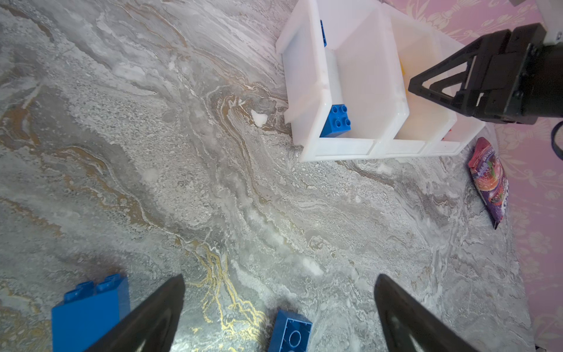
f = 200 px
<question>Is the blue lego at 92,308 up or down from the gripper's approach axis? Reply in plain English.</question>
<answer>In gripper coordinates, the vertical direction toward the blue lego at 92,308 is down.</answer>
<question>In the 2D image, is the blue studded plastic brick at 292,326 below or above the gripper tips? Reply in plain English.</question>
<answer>The blue studded plastic brick at 292,326 appears below the gripper tips in the 2D image.</answer>
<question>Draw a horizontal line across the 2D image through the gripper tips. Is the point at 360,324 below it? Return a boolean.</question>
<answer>True.</answer>
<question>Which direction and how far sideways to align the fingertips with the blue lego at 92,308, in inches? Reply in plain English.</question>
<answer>Seen from the wrist camera, the blue lego at 92,308 is offset from the fingertips by 4.7 in to the left.</answer>
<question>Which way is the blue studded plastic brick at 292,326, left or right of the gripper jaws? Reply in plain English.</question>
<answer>To bring the tool in line with the blue studded plastic brick at 292,326, nudge it right.</answer>
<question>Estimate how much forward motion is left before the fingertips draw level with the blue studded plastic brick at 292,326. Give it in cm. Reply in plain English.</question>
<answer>The approach-axis offset between the TCP and the blue studded plastic brick at 292,326 is 5.0 cm.</answer>
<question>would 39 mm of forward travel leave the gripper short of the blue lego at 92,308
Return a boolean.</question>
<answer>false</answer>
